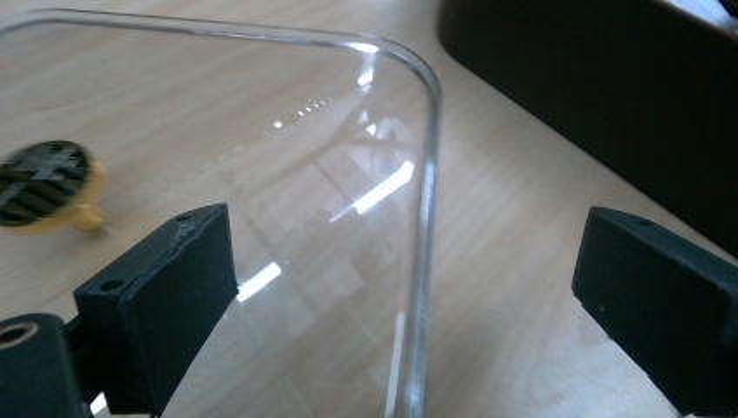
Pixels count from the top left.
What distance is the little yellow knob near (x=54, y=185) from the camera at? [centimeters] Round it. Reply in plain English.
Seen from the camera, the little yellow knob near (x=54, y=185) lies at a depth of 12 cm.

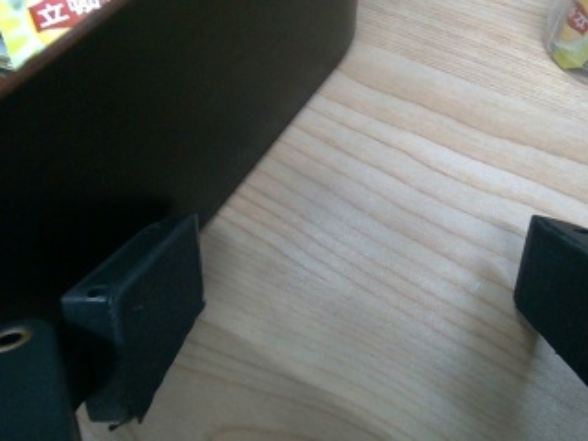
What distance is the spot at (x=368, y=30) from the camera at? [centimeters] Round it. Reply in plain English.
Seen from the camera, the spot at (x=368, y=30) lies at a depth of 15 cm.

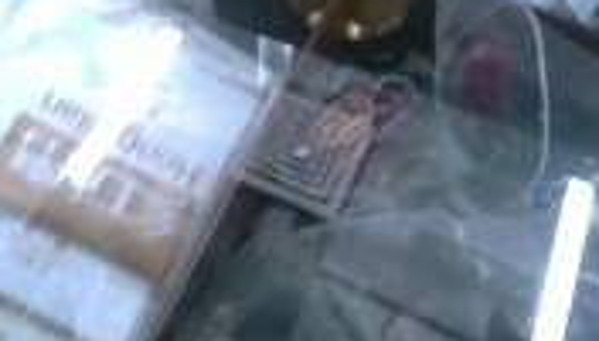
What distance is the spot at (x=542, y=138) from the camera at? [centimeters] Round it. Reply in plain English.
Seen from the camera, the spot at (x=542, y=138) lies at a depth of 16 cm.

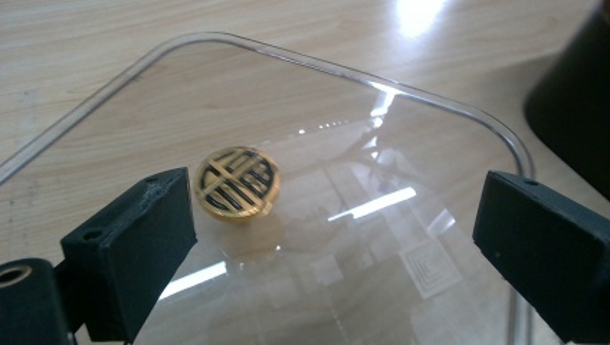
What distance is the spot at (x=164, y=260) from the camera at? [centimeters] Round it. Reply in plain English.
Seen from the camera, the spot at (x=164, y=260) lies at a depth of 7 cm.

